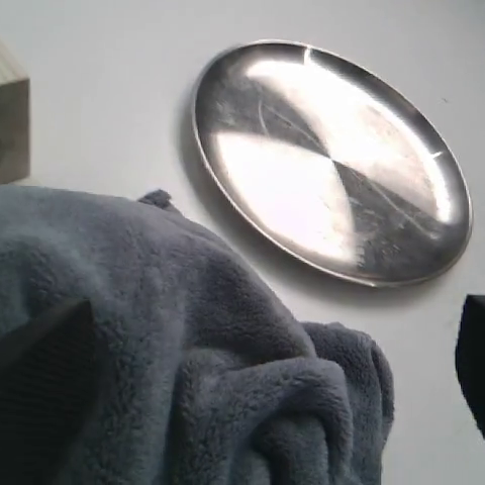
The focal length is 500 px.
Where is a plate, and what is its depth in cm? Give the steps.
Position in the image: (329, 157)
Opposite edges: (208, 66), (454, 262)
Size in pixels = sqrt((454 - 208)^2 + (262 - 66)^2) = 315 px
Real size ≈ 26.0 cm
Depth = focal length * real size / size in pixels = 500 * 26.0 / 315 = 41.3 cm
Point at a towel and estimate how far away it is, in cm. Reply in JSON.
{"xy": [174, 344], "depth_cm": 19.2}
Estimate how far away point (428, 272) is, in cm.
38.9
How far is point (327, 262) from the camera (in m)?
0.367
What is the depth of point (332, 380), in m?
0.192
